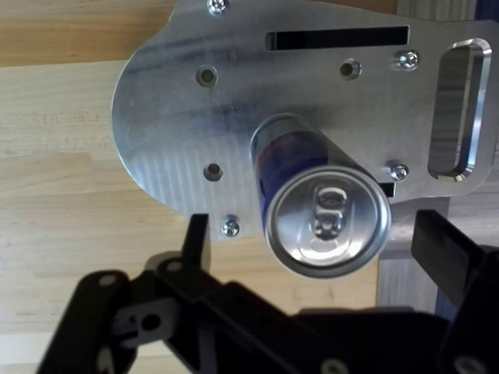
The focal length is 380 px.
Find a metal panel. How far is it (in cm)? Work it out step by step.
Location: (215, 124)
Opposite edges: (113, 119), (498, 119)
Size in the image = 498 - 113 = 385 px
Actual size ≈ 27.9 cm
Distance from the camera = focal length * actual size / size in the image = 380 * 27.9 / 385 = 27.5 cm
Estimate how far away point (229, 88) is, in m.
0.268
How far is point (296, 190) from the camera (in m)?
0.163
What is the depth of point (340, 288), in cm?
33.6
